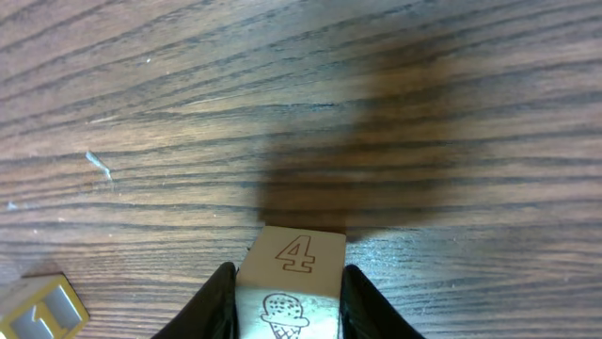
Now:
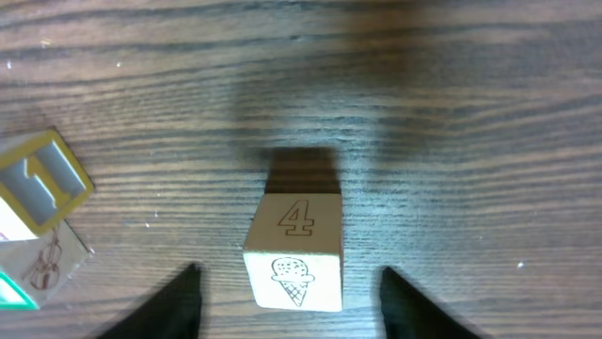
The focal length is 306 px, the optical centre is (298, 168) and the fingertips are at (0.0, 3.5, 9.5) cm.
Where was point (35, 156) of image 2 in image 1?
[42, 302]
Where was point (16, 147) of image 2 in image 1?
[29, 298]
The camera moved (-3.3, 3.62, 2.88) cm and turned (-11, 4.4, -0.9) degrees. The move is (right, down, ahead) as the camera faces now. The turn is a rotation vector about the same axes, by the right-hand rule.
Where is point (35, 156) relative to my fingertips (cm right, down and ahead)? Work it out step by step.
In image 1: (42, 302)
Lens distortion: small
Corrected for the turn = (42, 302) rotated by (11, -4.4, 0.9) degrees = (16, 239)
Disparity in y = 239 − 156 = 83 px
Pixels from centre = 239 − 168 = 71 px
Depth = (focal length × move down − pixels from centre × move ahead) ÷ disparity = (306 × 3.62 − 71 × 2.88) ÷ 83 = (1107.72 − 204.48) ÷ 83 = 903.24 ÷ 83 = 10.9 cm
Right of the camera = (x − centre x) × depth ÷ focal length = (35 − 298) × 10.9 ÷ 306 = -9.4 cm
Down from the camera = (y − centre y) × depth ÷ focal length = (156 − 168) × 10.9 ÷ 306 = -0.4 cm
From the fingertips = (right, down, depth) − fingertips = (-9.4, -0.4, 10.9) − (0.0, 3.5, 9.5) = (-9.4, -3.9, 1.4) cm
Is that point where the fingertips would close? no
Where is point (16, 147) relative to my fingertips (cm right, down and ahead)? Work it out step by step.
In image 1: (29, 298)
Lens distortion: small
Corrected for the turn = (29, 298) rotated by (11, -4.4, 0.9) degrees = (1, 235)
Disparity in y = 235 − 147 = 88 px
Pixels from centre = 235 − 168 = 67 px
Depth = (focal length × move down − pixels from centre × move ahead) ÷ disparity = (306 × 3.62 − 67 × 2.88) ÷ 88 = (1107.72 − 192.96) ÷ 88 = 914.76 ÷ 88 = 10.4 cm
Right of the camera = (x − centre x) × depth ÷ focal length = (16 − 298) × 10.4 ÷ 306 = -9.6 cm
Down from the camera = (y − centre y) × depth ÷ focal length = (147 − 168) × 10.4 ÷ 306 = -0.7 cm
From the fingertips = (right, down, depth) − fingertips = (-9.6, -0.7, 10.4) − (0.0, 3.5, 9.5) = (-9.6, -4.2, 0.9) cm
Is that point where the fingertips would close? no
